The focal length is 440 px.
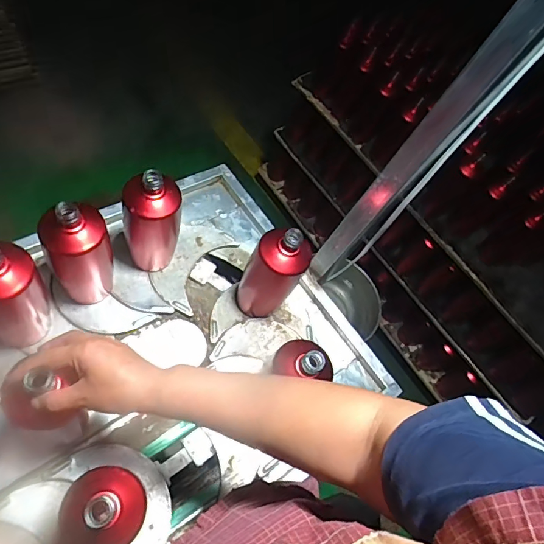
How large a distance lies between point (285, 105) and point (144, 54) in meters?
0.569

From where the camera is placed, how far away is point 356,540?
253 mm

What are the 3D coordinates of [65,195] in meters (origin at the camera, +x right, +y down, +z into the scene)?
(-0.785, -0.292, 1.671)

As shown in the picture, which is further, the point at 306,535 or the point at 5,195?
the point at 5,195

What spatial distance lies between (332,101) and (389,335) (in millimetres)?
793

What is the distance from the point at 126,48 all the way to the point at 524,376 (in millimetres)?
1659

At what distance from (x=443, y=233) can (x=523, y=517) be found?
1140mm

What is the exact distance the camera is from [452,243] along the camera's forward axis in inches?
48.84

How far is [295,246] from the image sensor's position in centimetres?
60.4

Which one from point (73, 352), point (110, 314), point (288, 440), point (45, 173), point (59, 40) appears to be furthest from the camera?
point (45, 173)

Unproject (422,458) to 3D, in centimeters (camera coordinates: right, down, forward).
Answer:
(9.9, 12.2, 28.8)

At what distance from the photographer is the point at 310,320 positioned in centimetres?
79.1

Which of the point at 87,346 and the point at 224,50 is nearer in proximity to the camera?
the point at 87,346

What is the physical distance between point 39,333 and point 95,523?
1.064ft

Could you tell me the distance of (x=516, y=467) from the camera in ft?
0.797

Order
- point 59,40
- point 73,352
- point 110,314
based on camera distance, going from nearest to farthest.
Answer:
point 73,352
point 110,314
point 59,40

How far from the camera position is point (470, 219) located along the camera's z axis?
1.206 m

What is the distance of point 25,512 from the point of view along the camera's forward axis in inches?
21.05

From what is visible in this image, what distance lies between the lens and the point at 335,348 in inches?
31.00

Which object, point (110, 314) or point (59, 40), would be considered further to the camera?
point (59, 40)

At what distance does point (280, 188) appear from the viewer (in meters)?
1.679

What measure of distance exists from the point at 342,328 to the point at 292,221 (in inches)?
39.32

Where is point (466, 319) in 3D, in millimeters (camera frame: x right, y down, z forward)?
(572, 139, 1293)
